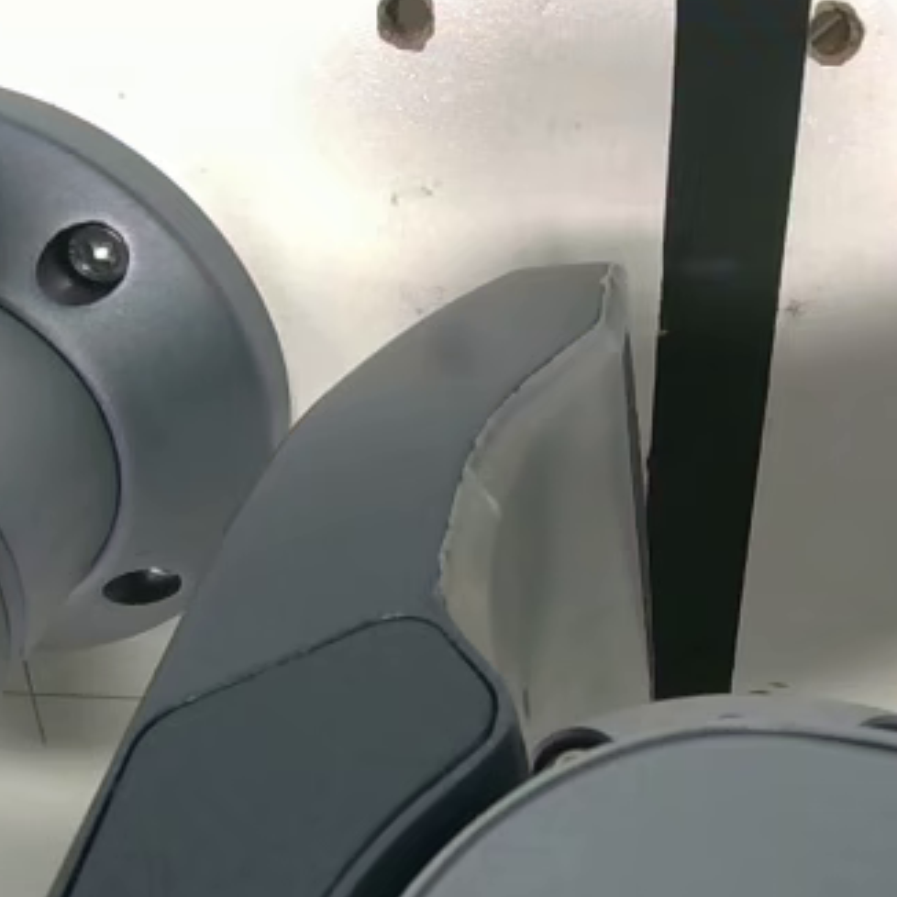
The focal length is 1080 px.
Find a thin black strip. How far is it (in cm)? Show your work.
Position in the image: (725, 306)
Opposite edges: (662, 322), (774, 335)
Size in pixels = sqrt((774 - 662)^2 + (335 - 322)^2) = 113 px
Real size: about 1.9 cm
Distance from the camera = focal length * real size / size in pixels = 1080 * 1.9 / 113 = 18.2 cm
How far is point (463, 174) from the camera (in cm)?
17.1
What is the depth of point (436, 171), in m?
0.171
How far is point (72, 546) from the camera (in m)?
0.160
